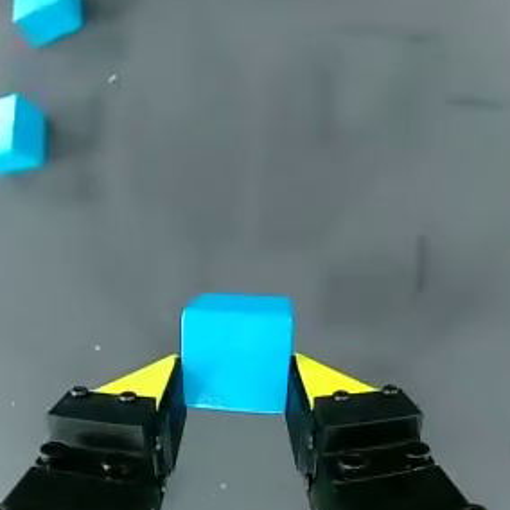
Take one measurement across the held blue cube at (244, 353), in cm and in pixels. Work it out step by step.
Physical span ≈ 2.9 cm
Opposite edges: (179, 351), (290, 355)
Span in pixels = sqrt((290 - 179)^2 + (355 - 351)^2) = 111 px
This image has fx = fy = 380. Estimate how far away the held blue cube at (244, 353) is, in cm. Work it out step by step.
Distance from the camera = focal length * physical span / span in pixels = 380 * 2.9 / 111 = 9.9 cm
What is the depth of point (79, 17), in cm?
17.6
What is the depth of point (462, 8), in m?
0.176
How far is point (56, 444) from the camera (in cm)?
6.4
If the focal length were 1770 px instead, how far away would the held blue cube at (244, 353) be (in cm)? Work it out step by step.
Distance from the camera = focal length * physical span / span in pixels = 1770 * 2.9 / 111 = 46.2 cm
